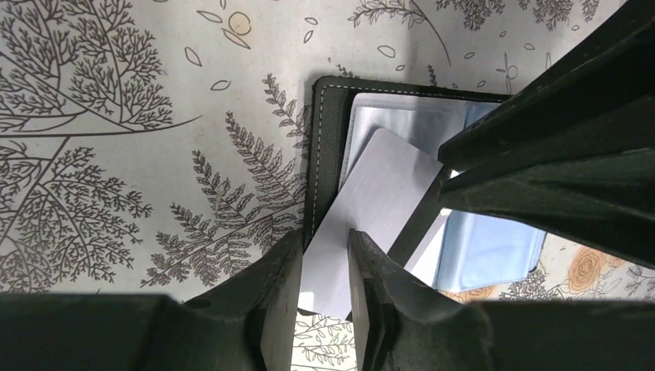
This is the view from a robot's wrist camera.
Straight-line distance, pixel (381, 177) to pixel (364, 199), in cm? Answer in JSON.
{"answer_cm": 1.2}
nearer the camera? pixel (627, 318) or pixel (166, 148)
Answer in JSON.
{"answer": "pixel (627, 318)"}
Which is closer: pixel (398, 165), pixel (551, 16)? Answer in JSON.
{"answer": "pixel (398, 165)"}
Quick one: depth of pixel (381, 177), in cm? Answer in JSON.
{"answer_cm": 14.9}
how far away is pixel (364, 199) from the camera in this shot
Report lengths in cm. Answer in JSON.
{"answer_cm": 15.0}
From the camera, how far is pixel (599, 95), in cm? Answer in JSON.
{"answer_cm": 11.2}
